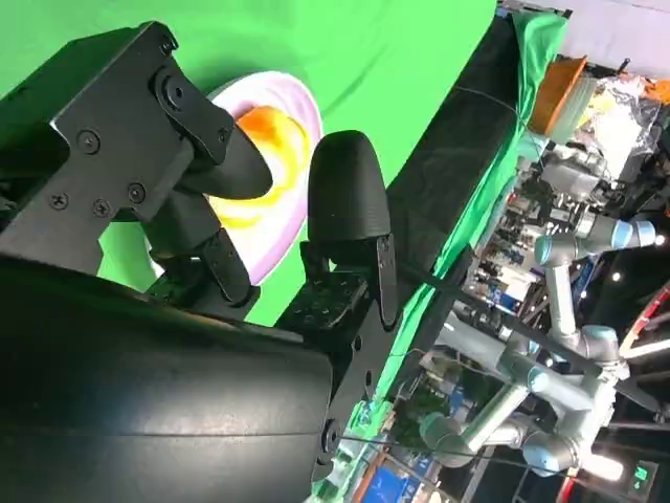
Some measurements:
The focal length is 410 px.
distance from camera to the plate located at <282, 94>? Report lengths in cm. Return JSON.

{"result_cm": 30.3}

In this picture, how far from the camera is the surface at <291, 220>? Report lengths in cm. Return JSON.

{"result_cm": 39.4}

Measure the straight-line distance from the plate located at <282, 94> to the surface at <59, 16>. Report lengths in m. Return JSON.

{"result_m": 0.150}

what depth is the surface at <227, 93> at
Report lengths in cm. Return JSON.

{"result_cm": 24.6}

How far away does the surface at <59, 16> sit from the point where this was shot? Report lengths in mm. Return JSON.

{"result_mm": 176}

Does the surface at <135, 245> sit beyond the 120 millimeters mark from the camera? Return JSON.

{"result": true}

